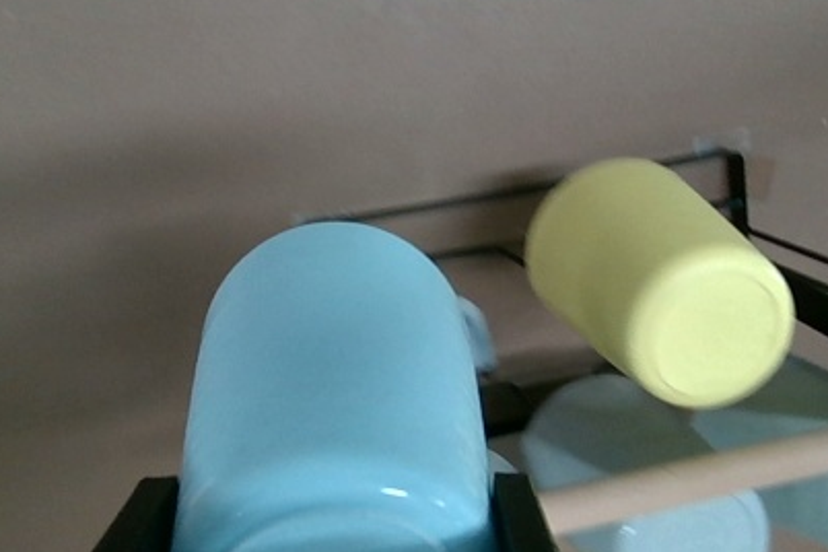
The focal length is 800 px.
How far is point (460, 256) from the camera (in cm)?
40.9
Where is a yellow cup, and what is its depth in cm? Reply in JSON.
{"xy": [635, 260], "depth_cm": 27.1}
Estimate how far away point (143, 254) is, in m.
0.384
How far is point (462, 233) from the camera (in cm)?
40.5
